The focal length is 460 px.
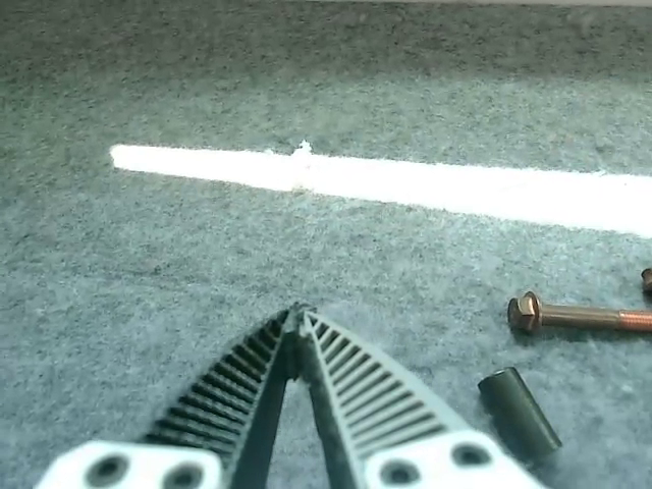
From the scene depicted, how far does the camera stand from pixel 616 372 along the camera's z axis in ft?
0.668

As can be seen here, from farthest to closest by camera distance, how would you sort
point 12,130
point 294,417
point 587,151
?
point 12,130 → point 587,151 → point 294,417

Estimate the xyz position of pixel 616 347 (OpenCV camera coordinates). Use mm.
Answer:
(132, 47, 210)

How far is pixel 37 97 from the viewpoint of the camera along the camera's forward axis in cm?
35.0

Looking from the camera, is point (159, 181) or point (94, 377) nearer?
point (94, 377)

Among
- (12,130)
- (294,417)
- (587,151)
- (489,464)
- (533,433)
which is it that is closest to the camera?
(489,464)

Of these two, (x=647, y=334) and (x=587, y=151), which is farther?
(x=587, y=151)

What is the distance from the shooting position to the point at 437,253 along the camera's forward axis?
246 mm

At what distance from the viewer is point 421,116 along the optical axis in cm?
31.1

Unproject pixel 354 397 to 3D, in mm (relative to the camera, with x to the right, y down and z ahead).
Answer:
(5, 29, 88)

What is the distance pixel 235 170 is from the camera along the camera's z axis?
0.954ft

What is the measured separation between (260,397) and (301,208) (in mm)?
186

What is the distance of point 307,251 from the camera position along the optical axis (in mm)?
251

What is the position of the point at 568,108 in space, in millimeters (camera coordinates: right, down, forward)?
(161, -90, 307)

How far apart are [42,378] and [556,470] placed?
0.754 ft

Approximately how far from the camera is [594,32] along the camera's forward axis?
35.7cm

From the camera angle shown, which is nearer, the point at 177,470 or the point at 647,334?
the point at 177,470

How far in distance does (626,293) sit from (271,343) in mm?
197

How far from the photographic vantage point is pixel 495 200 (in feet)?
0.869

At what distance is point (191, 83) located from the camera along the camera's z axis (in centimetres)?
34.8

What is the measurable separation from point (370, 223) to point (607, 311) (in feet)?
0.401

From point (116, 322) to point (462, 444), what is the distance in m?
0.206

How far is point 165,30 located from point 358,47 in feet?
0.550
